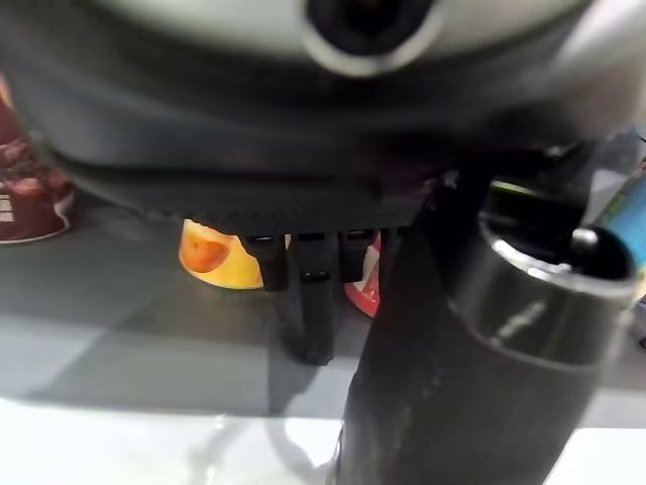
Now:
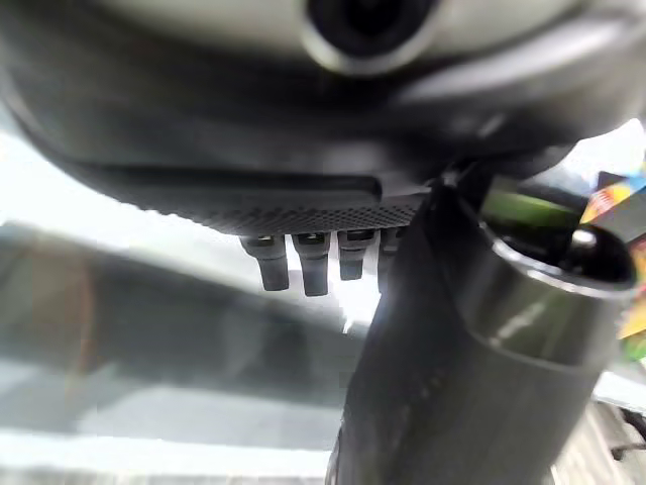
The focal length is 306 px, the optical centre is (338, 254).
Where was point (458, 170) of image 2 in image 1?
on the gripper
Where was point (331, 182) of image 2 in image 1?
on the gripper
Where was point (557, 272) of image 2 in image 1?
on the gripper
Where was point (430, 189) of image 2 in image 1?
on the gripper
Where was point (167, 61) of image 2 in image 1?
on the gripper
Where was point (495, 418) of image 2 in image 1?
on the gripper
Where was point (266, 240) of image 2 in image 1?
on the gripper
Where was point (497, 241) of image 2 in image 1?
on the gripper
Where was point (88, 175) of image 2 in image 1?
on the gripper
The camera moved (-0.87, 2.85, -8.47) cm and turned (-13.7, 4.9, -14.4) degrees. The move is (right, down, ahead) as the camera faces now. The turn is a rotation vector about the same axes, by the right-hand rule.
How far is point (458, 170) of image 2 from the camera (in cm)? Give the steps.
Same point in image 1: it moves with the camera, so can't triangulate
Estimated depth ≈ 6.2 cm
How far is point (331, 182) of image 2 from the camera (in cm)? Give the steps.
Same point in image 1: it moves with the camera, so can't triangulate
Estimated depth ≈ 6.2 cm
